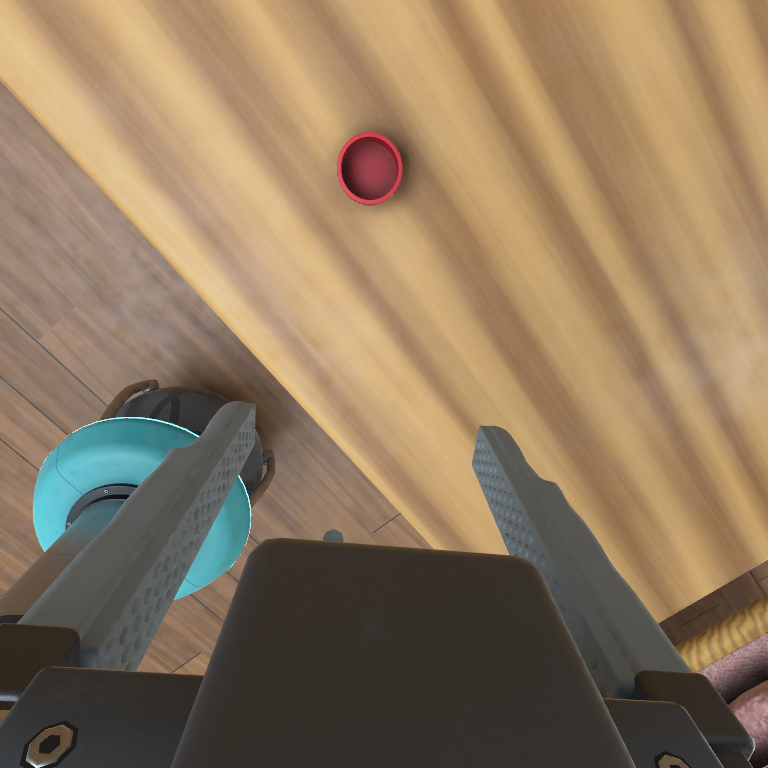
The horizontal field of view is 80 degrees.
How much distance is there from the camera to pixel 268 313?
270 mm

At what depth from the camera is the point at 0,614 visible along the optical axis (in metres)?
0.50

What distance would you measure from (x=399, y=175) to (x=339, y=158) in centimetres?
3.2

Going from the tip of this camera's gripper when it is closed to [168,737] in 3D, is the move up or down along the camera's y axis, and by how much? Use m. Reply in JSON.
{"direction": "down", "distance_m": 0.019}

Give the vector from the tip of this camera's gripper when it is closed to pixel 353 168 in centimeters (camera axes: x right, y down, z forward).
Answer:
(-1.0, -13.5, 7.8)

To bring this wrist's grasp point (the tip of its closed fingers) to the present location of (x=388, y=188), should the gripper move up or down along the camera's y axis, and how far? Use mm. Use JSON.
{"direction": "up", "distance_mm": 126}

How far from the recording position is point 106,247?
0.98 metres

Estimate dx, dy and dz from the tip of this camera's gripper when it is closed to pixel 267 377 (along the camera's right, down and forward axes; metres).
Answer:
(-0.273, -0.034, 0.925)

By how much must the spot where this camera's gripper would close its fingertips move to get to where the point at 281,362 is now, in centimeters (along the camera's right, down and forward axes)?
(-5.7, -3.2, 11.2)

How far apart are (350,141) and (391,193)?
3.2 centimetres

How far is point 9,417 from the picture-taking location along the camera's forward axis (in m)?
1.09

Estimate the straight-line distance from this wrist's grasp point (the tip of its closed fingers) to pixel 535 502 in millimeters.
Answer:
67

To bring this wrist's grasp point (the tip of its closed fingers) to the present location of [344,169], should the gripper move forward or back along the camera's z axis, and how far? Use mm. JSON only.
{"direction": "forward", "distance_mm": 78}

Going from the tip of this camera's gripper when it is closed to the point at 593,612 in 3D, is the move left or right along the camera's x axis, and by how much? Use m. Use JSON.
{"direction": "right", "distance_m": 0.046}

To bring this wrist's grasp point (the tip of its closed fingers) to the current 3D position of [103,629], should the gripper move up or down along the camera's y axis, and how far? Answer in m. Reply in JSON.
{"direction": "down", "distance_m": 0.020}

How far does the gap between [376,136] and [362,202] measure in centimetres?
3.2

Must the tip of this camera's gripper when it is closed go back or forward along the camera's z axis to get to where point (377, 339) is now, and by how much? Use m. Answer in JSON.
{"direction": "forward", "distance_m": 0.111}

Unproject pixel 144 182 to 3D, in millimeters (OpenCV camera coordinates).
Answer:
(-128, -108, 244)

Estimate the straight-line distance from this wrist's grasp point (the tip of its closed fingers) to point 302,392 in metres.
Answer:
0.13

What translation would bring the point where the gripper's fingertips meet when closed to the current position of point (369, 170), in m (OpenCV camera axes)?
(-0.002, -0.134, 0.079)
